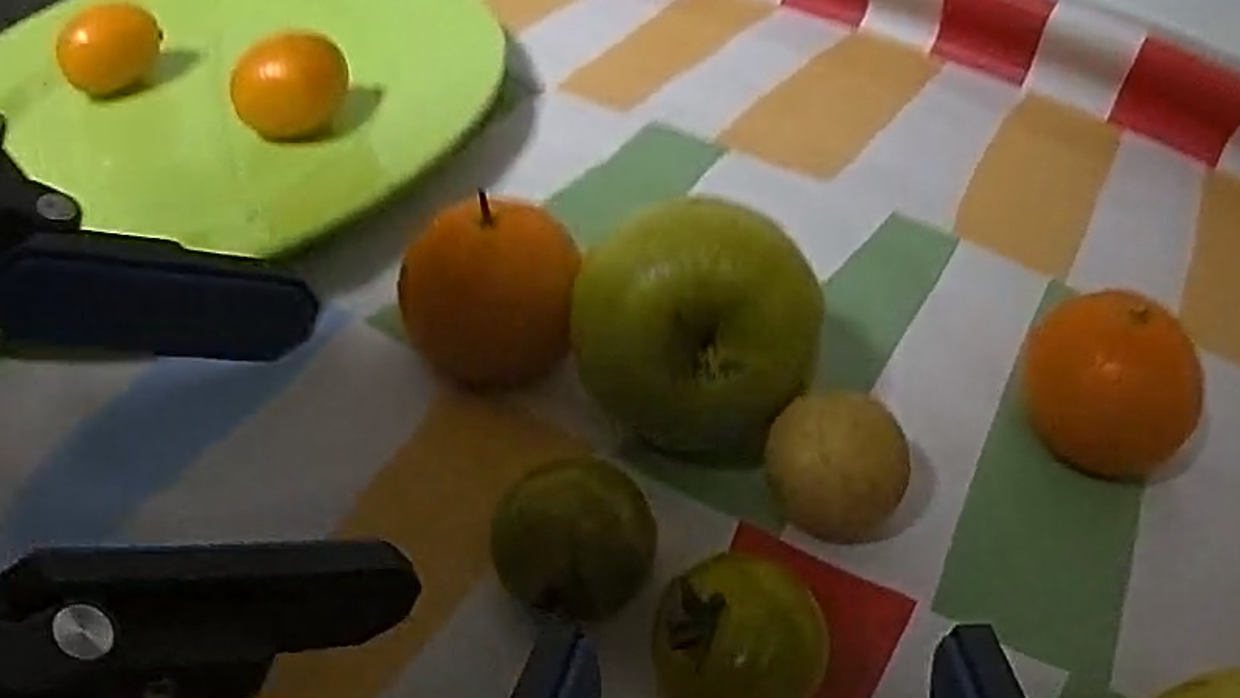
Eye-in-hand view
which way does the green apple at (693,314) need to move to get to the lime-green plate at (168,160)? left or right? Return JSON.
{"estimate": "left"}
Is the green apple at (693,314) under 6.1 centimetres across? Return JSON.
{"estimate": true}
If the robot picked up the green apple at (693,314) and carried it over to the lime-green plate at (168,160), would it move up or down in the image? Return JSON.
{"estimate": "up"}
